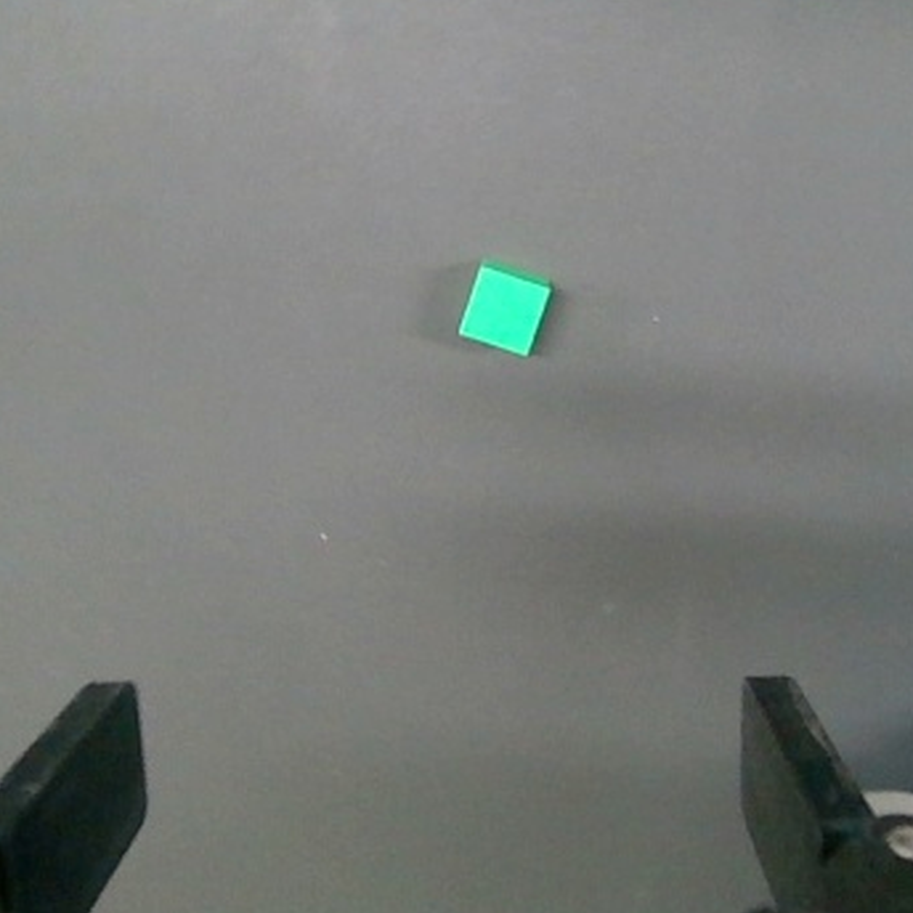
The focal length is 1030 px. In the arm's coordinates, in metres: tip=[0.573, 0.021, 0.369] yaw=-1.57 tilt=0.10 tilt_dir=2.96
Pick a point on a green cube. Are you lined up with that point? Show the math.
Green cube: pixel (510, 301)
Where the gripper would land: (502, 350)
Gap right in the image: about 0.004 m
Gap up in the image: about 0.024 m
Image right, in the arm's axes = (cos(yaw), sin(yaw)) = (cos(-1.57), sin(-1.57)) = (0.001, -1.000)
Image up, in the arm's axes = (-sin(yaw), cos(yaw)) = (1.000, 0.001)
Move = gap right * image right + gap up * image up = 0.004 * (0.001, -1.000) + 0.024 * (1.000, 0.001) = (0.024, -0.004) m
Goal = tip + move = (0.573, 0.021) + (0.024, -0.004) = (0.597, 0.017) m
Distance to move = sqrt(0.024^2 + (-0.004)^2) = 0.024 m
Lined up (within 0.02 m)? 0.024 >= 0.02, so no
